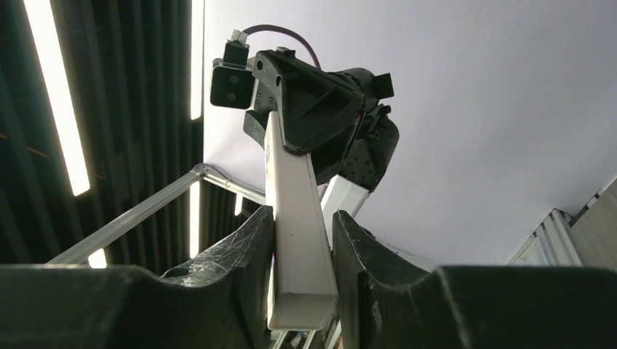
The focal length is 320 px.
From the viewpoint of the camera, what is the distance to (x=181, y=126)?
2.86m

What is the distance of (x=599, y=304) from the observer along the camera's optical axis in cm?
3.2

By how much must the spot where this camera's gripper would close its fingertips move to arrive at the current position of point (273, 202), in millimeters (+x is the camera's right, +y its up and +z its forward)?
(-16, 3, 12)

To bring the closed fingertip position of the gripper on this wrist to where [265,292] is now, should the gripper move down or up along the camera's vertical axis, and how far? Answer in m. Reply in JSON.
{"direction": "down", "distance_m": 0.025}

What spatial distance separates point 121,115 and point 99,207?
2.322 feet

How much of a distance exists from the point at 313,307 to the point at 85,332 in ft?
0.34

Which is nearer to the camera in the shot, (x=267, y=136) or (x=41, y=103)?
(x=267, y=136)

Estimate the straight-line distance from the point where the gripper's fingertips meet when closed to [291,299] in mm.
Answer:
43

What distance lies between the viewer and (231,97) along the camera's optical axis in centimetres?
31.4

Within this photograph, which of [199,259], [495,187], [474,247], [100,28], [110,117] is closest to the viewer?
[199,259]

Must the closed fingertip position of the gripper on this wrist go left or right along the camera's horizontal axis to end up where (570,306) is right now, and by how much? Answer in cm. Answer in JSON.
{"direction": "right", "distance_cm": 3.0}

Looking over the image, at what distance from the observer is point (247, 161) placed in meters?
0.98

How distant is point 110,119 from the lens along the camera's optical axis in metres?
2.17

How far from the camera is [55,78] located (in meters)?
1.67

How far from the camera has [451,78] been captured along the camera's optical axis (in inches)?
25.31

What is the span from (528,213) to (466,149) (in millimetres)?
210

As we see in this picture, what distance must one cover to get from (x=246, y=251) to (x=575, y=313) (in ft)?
0.24

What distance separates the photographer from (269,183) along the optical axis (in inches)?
7.20

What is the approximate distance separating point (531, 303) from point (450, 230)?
861mm

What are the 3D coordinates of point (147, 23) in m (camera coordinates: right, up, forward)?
(-1.150, 1.073, 2.199)

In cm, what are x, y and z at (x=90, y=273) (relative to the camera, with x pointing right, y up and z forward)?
(-2.4, -1.1, 3.4)

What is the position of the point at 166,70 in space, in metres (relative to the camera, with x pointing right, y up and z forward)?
(-1.142, 0.836, 2.478)

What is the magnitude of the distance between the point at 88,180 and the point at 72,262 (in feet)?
5.58

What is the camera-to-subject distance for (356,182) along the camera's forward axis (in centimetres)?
39.4

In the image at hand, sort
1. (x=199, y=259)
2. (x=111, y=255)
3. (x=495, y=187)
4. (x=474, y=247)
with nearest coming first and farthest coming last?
(x=199, y=259) → (x=495, y=187) → (x=474, y=247) → (x=111, y=255)

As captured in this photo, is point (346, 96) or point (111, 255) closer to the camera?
point (346, 96)

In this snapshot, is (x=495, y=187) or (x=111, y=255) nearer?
(x=495, y=187)
